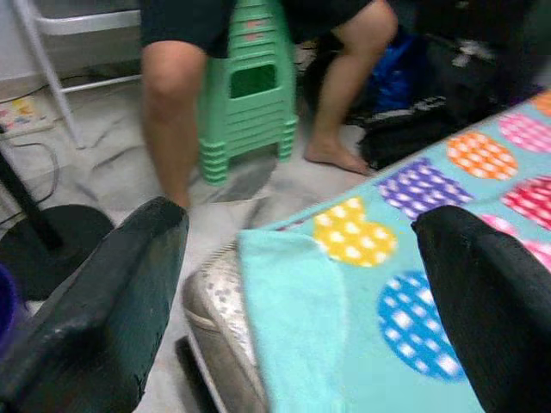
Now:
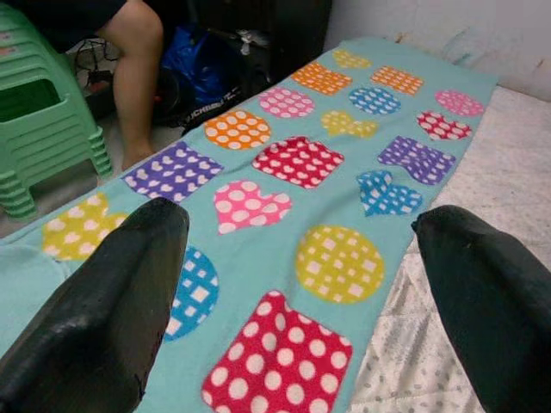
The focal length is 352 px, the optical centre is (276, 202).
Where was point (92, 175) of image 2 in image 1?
[271, 158]
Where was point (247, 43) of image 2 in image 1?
[468, 54]
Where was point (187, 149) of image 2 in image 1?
[431, 167]
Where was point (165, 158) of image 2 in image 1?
[411, 173]
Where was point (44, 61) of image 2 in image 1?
[277, 49]
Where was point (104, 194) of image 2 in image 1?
[361, 199]
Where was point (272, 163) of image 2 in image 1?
[525, 202]
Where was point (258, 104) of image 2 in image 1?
[498, 129]
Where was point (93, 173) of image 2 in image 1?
[273, 155]
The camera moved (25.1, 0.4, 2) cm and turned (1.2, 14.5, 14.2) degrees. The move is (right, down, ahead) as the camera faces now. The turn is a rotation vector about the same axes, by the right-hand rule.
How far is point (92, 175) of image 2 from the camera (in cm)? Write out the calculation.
Same point in image 1: (271, 158)
Lens distortion: small
Corrected for the turn = (271, 158) rotated by (-1.2, -14.5, -14.2) degrees = (170, 178)
Disparity in x = 170 - 92 = 78 px
Pixels from centre = 170 - 276 = -106 px
Depth = (focal length * move right - pixels from centre * move ahead) / disparity = (352 * 25.1 - (-106) * 2) / 78 = (8835.2 - (-212)) / 78 = 9047.2 / 78 = 116.0 cm
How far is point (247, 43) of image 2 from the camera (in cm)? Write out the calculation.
Same point in image 1: (468, 54)
Lens distortion: small
Corrected for the turn = (468, 54) rotated by (-1.2, -14.5, -14.2) degrees = (328, 46)
Disparity in x = 328 - 247 = 81 px
Pixels from centre = 328 - 276 = 52 px
Depth = (focal length * move right - pixels from centre * move ahead) / disparity = (352 * 25.1 - 52 * 2) / 81 = (8835.2 - 104) / 81 = 8731.2 / 81 = 107.8 cm
